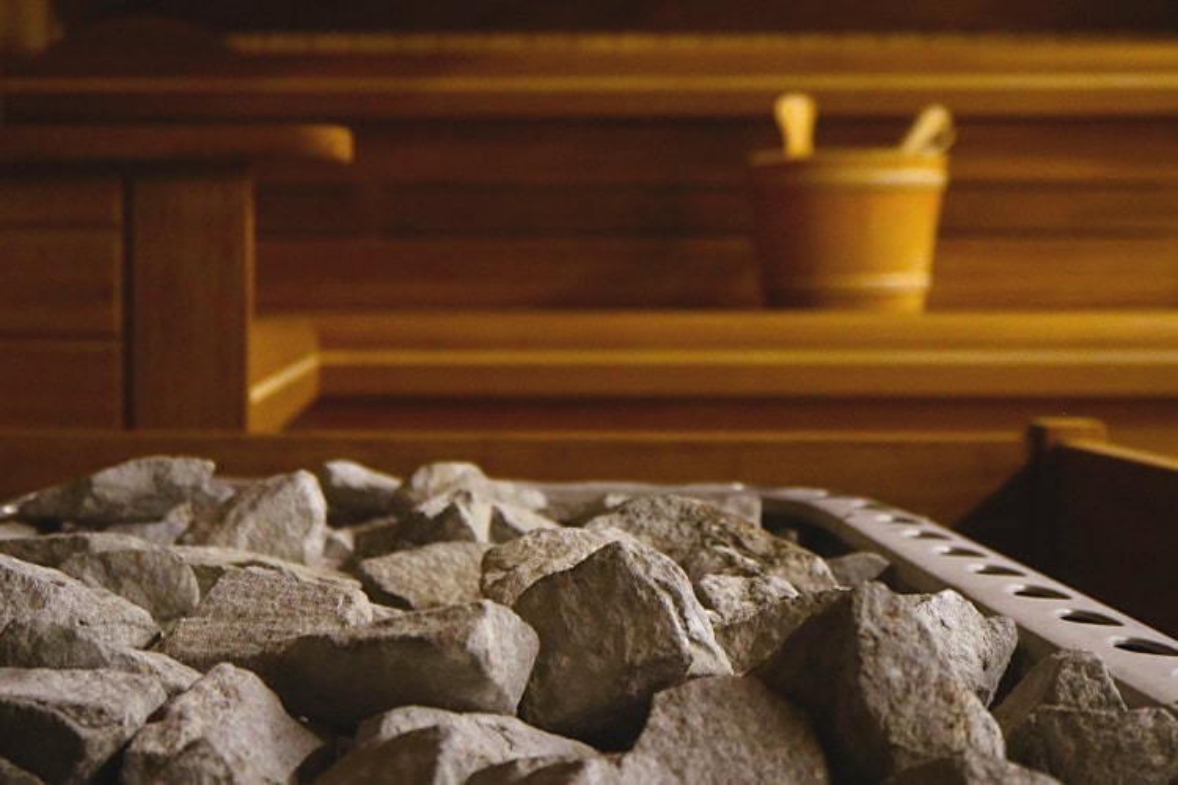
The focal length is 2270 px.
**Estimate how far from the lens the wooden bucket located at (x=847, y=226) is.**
roughly 2.70 meters

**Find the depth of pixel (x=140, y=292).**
roughly 2.13 meters

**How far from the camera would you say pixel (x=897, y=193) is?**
roughly 2.69 meters

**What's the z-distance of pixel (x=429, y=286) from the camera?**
roughly 3.05 meters

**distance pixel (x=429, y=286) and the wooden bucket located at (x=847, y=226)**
roughly 0.63 meters

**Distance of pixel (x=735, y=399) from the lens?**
roughly 2.68 meters

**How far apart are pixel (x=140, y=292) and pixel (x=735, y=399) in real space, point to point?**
roughly 0.82 meters

